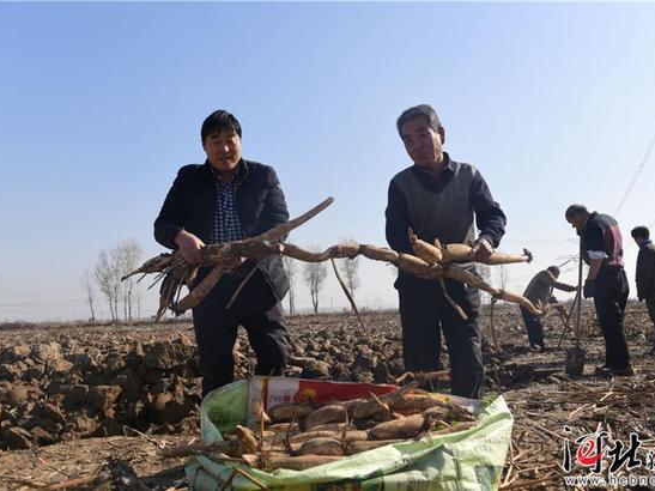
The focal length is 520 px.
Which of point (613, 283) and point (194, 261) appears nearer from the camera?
point (194, 261)

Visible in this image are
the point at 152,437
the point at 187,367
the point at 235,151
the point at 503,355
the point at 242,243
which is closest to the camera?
the point at 242,243

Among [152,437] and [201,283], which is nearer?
[201,283]

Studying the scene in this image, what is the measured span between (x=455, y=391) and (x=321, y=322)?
20.0m

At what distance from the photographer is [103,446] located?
3.61 meters

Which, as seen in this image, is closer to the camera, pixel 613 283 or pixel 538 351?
pixel 613 283

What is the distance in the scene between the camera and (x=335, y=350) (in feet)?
23.0

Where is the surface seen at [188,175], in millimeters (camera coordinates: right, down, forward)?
(-845, -427, 3175)

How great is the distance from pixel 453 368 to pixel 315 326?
1642 cm

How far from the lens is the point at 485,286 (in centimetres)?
277

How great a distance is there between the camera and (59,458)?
134 inches

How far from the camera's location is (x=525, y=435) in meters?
3.34

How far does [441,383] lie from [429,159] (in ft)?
7.65

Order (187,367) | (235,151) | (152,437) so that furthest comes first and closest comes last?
(187,367), (152,437), (235,151)

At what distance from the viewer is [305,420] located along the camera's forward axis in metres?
2.51

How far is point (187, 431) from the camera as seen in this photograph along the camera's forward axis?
13.8ft

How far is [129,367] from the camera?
198 inches

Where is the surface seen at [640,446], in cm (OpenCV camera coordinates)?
(179, 115, 291)

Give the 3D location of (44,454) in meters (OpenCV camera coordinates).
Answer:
(-1.88, 1.39, 3.51)

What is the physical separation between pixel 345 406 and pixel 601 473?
1.32m

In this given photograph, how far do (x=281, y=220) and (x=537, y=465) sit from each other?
1.96 metres

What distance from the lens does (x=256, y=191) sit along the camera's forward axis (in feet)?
10.5

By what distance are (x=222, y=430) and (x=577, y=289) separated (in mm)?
4521
